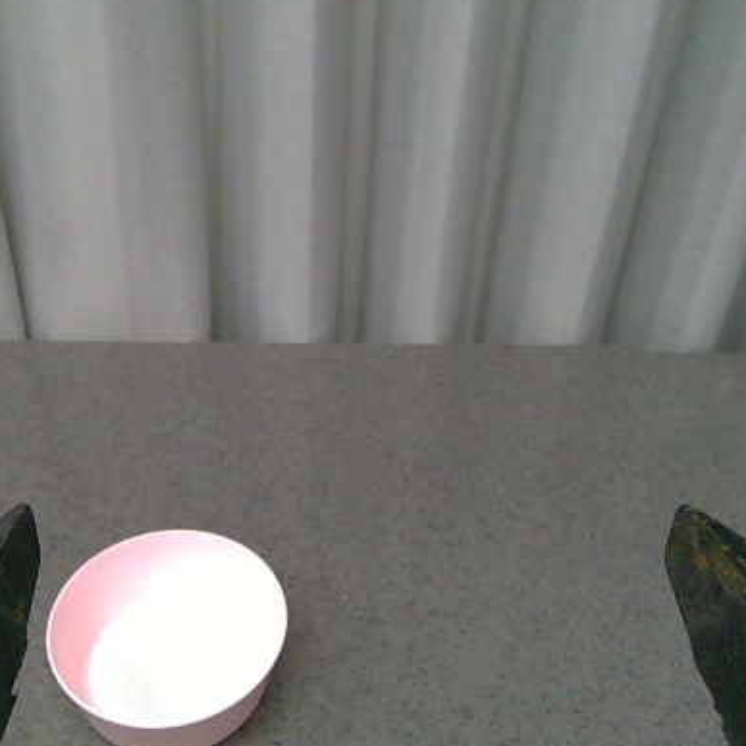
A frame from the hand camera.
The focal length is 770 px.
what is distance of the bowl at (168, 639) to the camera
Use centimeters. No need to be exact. 44 cm
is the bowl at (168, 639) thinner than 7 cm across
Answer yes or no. no
